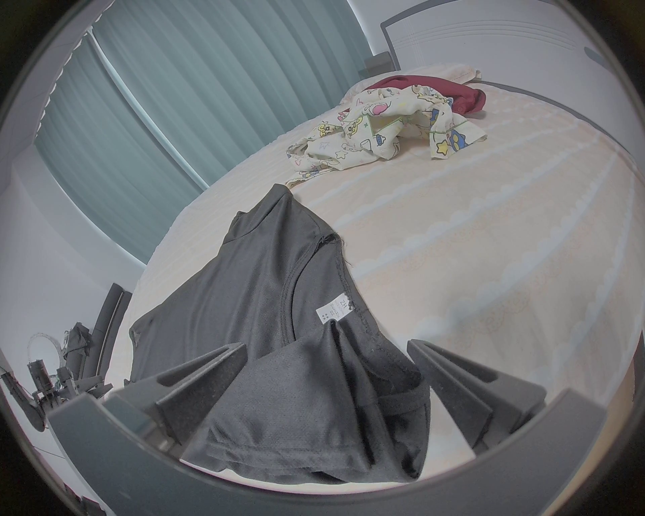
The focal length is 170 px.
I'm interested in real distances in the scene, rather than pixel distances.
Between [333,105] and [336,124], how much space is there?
50.71 inches

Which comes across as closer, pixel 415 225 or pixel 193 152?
pixel 415 225

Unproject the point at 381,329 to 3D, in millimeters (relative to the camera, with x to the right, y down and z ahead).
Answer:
(48, 57, 131)

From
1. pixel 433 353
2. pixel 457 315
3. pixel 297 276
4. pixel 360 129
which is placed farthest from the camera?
pixel 360 129

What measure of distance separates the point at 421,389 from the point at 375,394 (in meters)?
0.032

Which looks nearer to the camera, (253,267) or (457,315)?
(457,315)

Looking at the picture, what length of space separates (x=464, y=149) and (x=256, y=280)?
0.372 metres

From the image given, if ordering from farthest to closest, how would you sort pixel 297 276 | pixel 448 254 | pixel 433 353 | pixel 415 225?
pixel 297 276
pixel 415 225
pixel 448 254
pixel 433 353

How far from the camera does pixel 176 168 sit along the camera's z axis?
1159mm

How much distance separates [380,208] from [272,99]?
148.4cm

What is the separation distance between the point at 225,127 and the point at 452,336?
1.703m

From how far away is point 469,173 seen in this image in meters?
0.171

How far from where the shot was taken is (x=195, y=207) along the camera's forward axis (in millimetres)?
900

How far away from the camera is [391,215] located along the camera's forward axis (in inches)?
7.51

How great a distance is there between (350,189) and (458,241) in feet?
0.558

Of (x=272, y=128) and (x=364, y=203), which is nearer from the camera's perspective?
(x=364, y=203)

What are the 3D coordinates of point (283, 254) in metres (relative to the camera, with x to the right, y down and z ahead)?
(-0.049, -0.004, 0.221)

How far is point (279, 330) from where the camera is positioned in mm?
164

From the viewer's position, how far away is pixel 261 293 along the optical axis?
19.3 centimetres

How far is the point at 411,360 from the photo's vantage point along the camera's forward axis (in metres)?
0.109

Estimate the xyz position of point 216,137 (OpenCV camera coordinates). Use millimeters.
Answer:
(-863, -985, 1104)

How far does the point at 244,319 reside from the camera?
0.630 ft

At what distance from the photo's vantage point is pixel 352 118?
0.933ft
